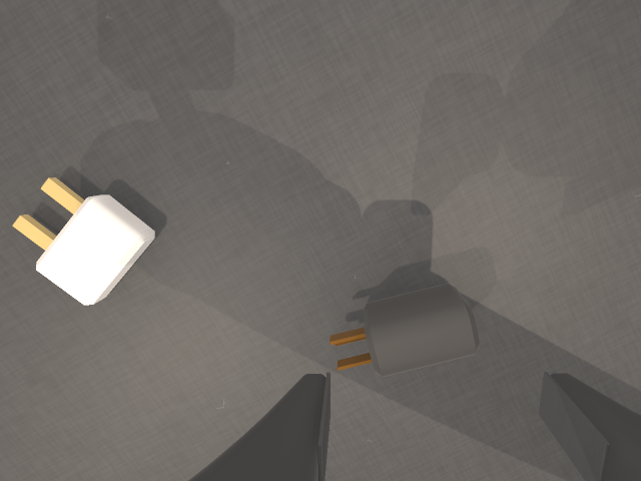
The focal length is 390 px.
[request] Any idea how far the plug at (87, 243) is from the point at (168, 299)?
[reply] It's about 1.7 inches.
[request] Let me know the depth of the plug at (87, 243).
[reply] Estimated at 7.1 inches.
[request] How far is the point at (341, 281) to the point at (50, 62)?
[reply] They're about 6.2 inches apart.
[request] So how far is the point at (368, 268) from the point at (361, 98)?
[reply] Straight line: 3.1 inches.
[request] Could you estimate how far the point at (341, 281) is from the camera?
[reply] Somewhere near 7.5 inches.
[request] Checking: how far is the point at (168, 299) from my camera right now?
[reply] The point at (168, 299) sits about 7.9 inches away.
